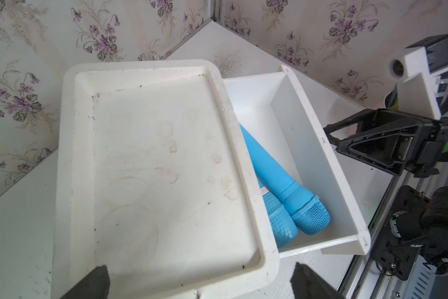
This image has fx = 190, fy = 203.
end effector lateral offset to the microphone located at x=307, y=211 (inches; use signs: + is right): 5
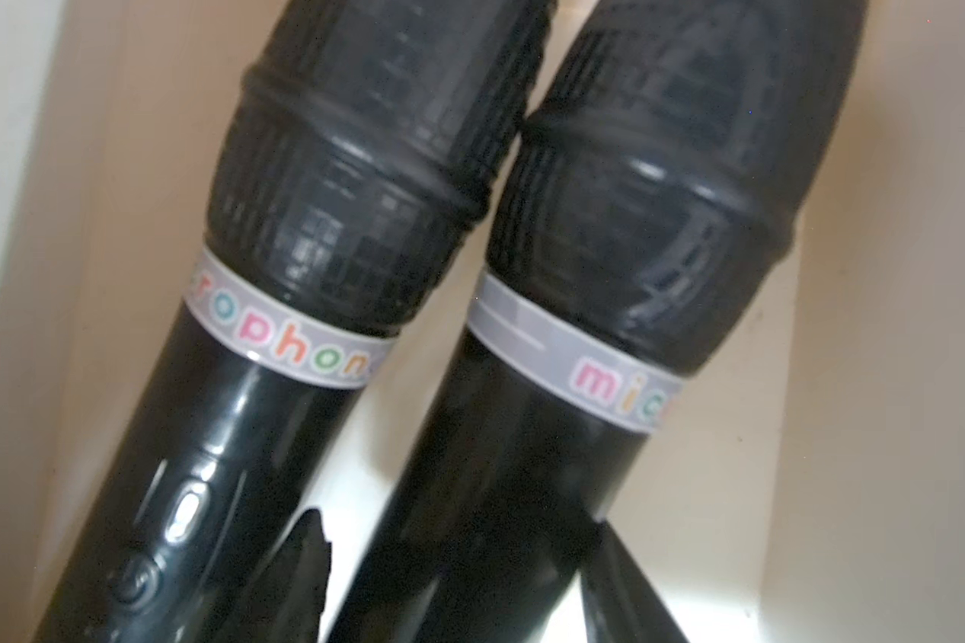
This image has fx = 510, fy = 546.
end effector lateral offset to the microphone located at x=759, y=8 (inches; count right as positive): 2
